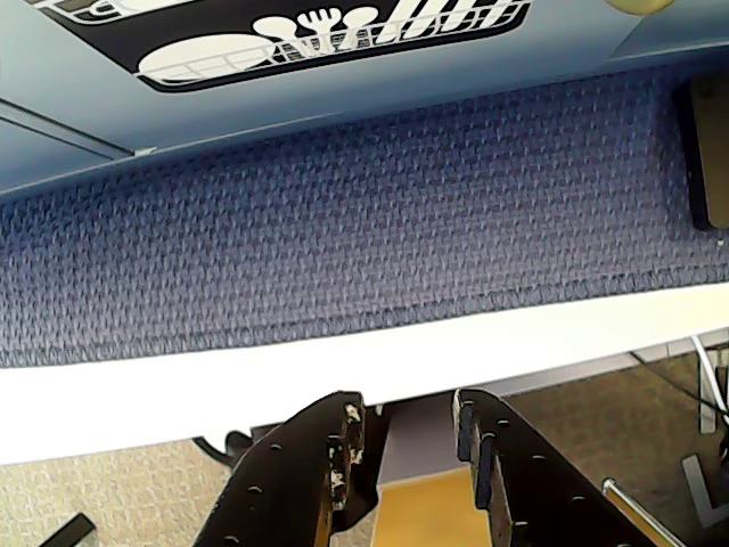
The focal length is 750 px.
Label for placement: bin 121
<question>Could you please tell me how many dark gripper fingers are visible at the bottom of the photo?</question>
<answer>There are two dark gripper fingers visible.</answer>
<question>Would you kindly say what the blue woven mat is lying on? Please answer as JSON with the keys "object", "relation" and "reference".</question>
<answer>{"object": "blue woven mat", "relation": "on", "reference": "white surface"}</answer>
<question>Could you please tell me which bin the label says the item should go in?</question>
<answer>The label says the item should go in bin 121.</answer>
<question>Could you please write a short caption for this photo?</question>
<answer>A robot's gripper is held near a blue woven mat, with a kitchenware picture behind it.</answer>
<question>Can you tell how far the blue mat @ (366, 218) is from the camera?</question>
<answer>11.9in</answer>
